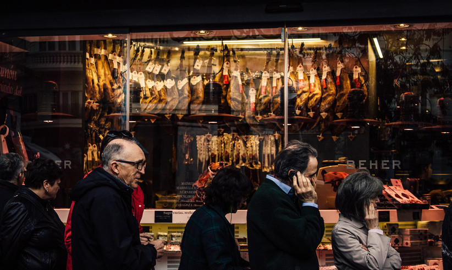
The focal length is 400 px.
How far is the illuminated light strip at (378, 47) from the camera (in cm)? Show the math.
Opposite edges: (374, 37), (381, 58)
Real span: about 33.5 cm
Span in the image = sqrt((381 - 374)^2 + (58 - 37)^2) = 22 px
Distance from the camera = focal length * real span / span in the image = 400 * 33.5 / 22 = 609.1 cm
